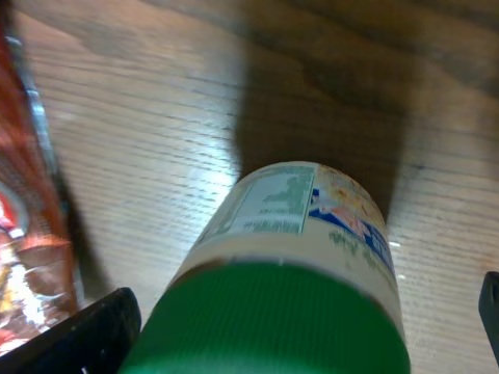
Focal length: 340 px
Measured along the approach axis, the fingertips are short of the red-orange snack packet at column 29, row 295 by 0.038 meters.
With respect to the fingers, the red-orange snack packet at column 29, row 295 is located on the left.
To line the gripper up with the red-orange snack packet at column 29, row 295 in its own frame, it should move 0.117 meters left and 0.032 meters down.
